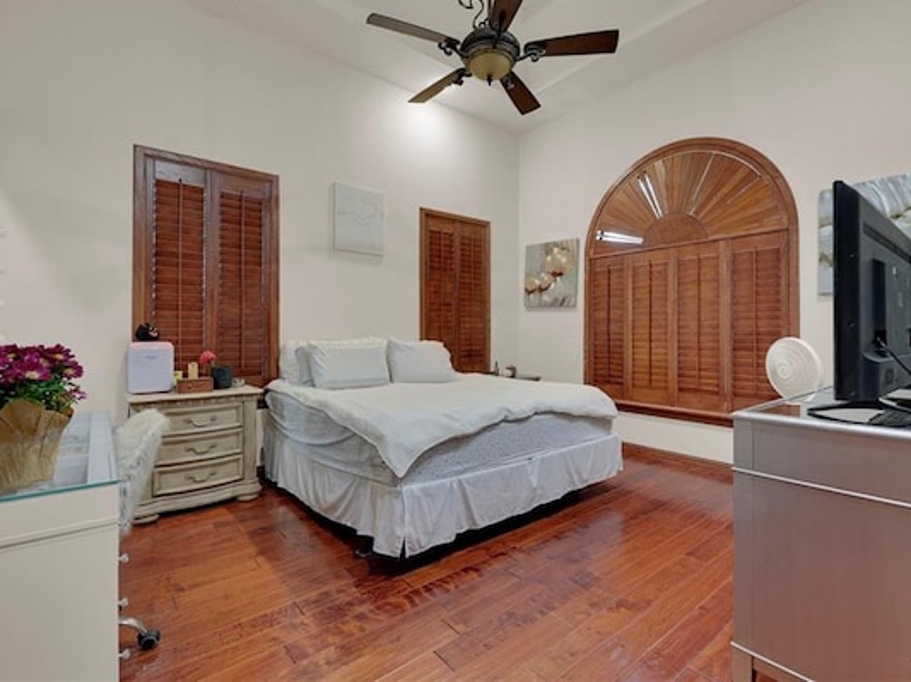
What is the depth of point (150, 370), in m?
2.965
